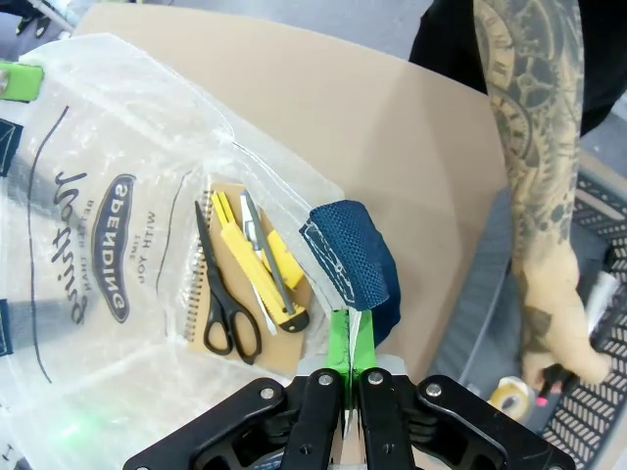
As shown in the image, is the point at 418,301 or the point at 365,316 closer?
the point at 365,316

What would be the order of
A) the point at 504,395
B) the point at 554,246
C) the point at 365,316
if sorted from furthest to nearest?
the point at 504,395
the point at 554,246
the point at 365,316

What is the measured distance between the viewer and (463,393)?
88 millimetres

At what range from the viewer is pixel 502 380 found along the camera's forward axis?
32.4 cm

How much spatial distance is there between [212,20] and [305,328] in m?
0.415

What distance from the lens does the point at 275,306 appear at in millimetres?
339

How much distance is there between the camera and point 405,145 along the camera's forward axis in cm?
36.9

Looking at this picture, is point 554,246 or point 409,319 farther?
point 409,319

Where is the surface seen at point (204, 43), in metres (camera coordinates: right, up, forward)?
(-0.151, 0.262, 0.402)

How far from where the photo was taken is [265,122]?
0.387 meters

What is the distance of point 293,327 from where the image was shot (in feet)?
1.132

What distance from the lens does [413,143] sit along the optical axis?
1.206 ft

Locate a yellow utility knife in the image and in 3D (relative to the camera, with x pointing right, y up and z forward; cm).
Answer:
(257,267), at (-6.0, -2.5, 34.1)

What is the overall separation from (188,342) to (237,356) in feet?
0.180

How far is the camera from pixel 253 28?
1.291 ft

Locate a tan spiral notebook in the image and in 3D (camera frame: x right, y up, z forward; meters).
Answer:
(232,269), at (-0.089, -0.028, 0.360)

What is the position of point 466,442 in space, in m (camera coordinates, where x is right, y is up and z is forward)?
(0.040, -0.053, 0.079)

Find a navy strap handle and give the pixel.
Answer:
(353, 258)

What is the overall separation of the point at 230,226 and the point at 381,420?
28.9 centimetres
